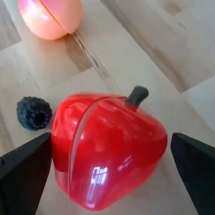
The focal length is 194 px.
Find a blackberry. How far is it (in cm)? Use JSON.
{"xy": [33, 112], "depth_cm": 12.8}
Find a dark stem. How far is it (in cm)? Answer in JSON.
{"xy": [137, 96], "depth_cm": 9.3}
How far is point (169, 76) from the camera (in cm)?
14.7
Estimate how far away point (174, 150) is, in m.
0.10
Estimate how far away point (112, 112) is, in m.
0.08
